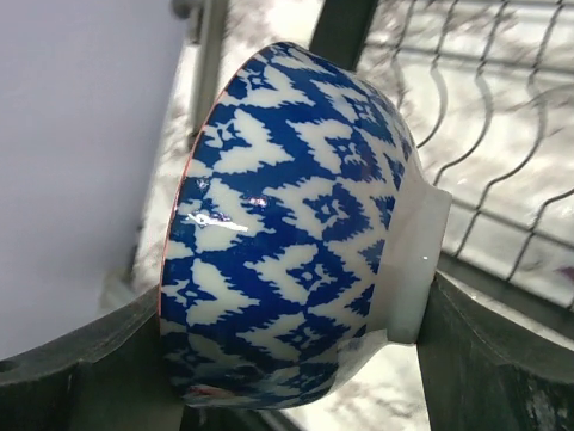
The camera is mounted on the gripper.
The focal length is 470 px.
farther of pixel (97, 416) and pixel (0, 32) ... Pixel (0, 32)
pixel (394, 233) distance from lens ... 4.4 inches
pixel (99, 190) or pixel (458, 367) in front ... Pixel (458, 367)
pixel (270, 110) camera range ... 4.1 inches
pixel (235, 168) observed depth ... 3.9 inches
pixel (0, 32) distance from pixel (270, 110) ... 22.4 inches
